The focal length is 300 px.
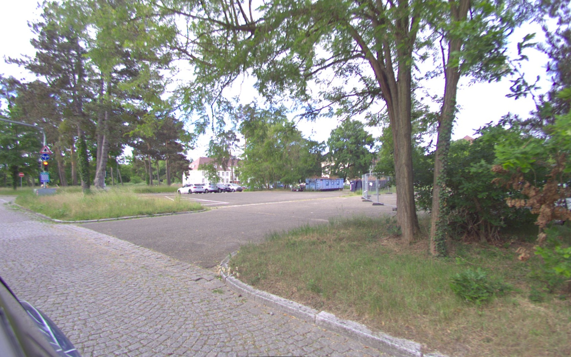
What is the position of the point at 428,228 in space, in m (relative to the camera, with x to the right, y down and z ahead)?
(3.02, 1.03, 6.09)

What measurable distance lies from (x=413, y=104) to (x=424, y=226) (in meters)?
2.39

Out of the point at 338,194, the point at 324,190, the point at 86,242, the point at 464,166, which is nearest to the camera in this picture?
the point at 464,166

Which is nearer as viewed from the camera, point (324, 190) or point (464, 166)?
point (464, 166)

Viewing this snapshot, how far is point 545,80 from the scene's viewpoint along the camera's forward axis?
2.75 m

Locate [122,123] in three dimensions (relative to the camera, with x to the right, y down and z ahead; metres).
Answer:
(-14.54, -4.81, 27.16)

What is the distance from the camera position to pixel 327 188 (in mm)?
41605

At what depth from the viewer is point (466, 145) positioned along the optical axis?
26.3 ft

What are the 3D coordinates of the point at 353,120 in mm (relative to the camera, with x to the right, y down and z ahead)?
(2341, -1791, 9644)

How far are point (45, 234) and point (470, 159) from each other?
1156 centimetres

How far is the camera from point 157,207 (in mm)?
15669

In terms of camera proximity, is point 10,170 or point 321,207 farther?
point 10,170

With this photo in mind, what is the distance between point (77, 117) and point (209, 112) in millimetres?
30021

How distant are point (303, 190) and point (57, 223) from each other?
29.9m

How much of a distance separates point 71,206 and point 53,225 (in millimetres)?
1810

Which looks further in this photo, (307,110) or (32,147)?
(32,147)

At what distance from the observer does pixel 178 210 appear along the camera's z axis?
15473 mm

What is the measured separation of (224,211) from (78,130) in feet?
72.3

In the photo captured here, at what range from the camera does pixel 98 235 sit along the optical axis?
30.8 ft

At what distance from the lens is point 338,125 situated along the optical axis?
8593 millimetres

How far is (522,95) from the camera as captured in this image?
292 centimetres

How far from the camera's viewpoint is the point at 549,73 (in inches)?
108

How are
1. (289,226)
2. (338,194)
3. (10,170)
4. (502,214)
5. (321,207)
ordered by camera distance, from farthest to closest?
(10,170), (338,194), (321,207), (289,226), (502,214)
